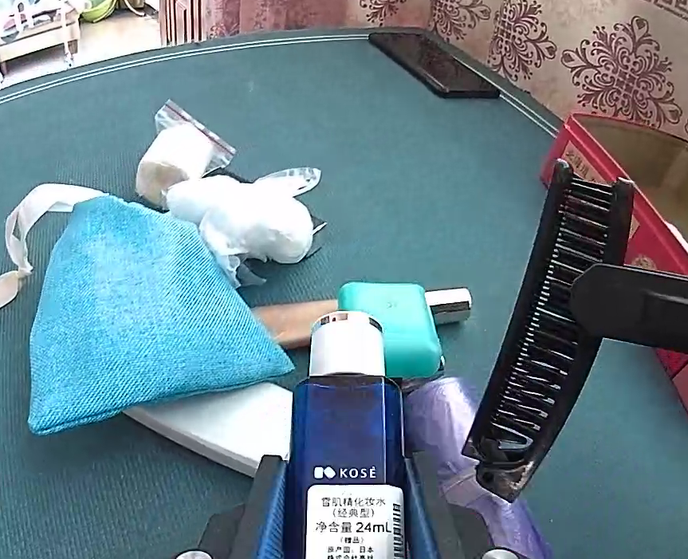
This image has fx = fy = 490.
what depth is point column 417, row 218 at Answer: It's roughly 12.0in from the lens.
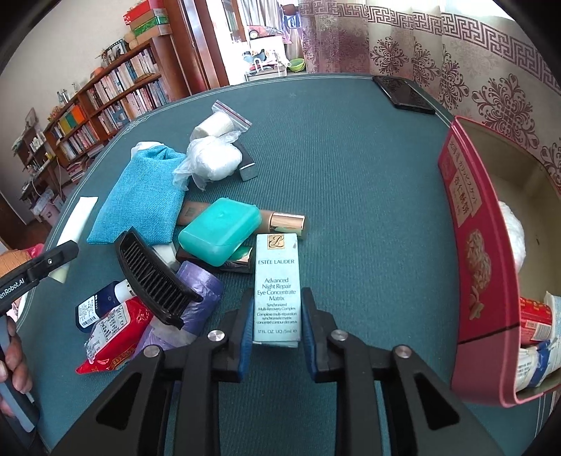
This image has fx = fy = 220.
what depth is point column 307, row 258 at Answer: It's roughly 5.9in from the lens.
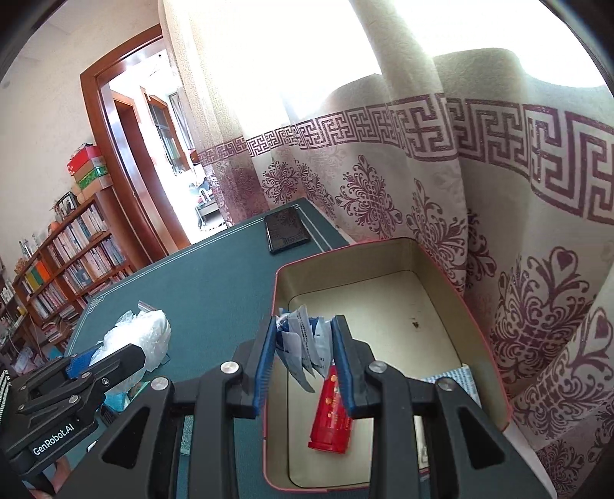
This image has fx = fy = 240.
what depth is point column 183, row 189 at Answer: It's roughly 115.8in from the lens.
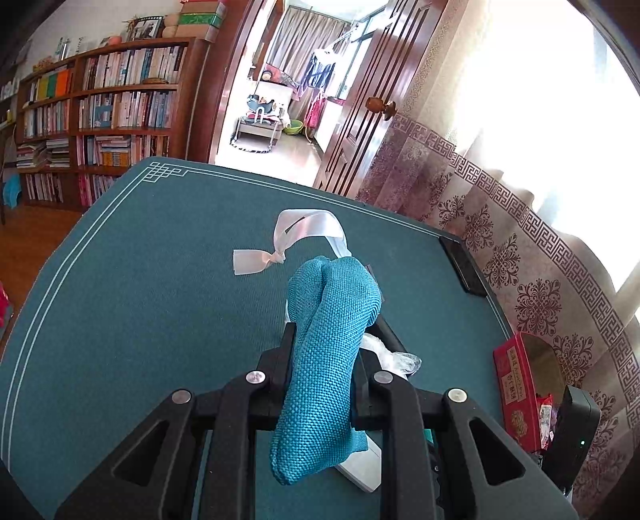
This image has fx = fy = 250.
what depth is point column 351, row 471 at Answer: It's roughly 5.7in from the lens.
